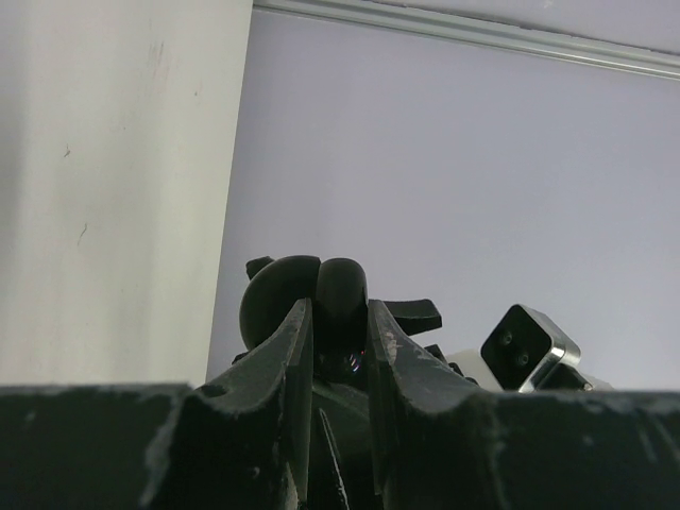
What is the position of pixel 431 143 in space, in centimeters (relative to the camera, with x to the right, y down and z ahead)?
(14.7, -18.9, 71.0)

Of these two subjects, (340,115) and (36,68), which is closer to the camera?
(36,68)

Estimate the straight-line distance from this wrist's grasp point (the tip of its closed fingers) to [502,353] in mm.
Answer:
135

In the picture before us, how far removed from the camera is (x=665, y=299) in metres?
0.733

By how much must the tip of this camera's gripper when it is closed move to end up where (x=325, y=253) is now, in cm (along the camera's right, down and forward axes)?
(-3.4, -2.0, 57.4)

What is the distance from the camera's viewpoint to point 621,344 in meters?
0.740

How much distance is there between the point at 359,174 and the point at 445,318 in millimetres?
293

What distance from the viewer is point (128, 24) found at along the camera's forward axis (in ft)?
1.001

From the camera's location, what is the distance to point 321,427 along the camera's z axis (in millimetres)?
159

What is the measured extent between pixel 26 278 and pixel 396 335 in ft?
0.791

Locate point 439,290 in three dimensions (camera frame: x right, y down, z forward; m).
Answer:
(0.163, 0.064, 0.729)

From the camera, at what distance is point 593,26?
676mm

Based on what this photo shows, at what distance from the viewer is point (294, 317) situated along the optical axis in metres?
0.125

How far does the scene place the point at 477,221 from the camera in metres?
0.720

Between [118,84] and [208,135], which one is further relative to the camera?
[208,135]

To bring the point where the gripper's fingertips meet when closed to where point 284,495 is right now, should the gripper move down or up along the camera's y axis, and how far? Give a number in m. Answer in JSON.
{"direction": "down", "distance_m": 0.025}

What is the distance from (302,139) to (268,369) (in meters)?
0.660

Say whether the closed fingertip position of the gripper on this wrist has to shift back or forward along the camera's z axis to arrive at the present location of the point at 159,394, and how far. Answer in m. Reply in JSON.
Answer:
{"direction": "back", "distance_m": 0.114}

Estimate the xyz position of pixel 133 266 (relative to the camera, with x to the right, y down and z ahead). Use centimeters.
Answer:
(-19.2, 1.1, 37.1)

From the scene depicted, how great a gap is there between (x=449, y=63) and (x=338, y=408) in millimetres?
687

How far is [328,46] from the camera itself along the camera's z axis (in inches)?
27.34

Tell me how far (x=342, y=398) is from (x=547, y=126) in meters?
0.709

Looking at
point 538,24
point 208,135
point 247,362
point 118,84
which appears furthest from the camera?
point 538,24

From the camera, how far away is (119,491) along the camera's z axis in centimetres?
2.9

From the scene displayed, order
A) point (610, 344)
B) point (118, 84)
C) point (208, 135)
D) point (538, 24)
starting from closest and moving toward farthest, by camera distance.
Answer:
1. point (118, 84)
2. point (208, 135)
3. point (538, 24)
4. point (610, 344)

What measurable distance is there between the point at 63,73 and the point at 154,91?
12.1cm

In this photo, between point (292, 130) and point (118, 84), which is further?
point (292, 130)
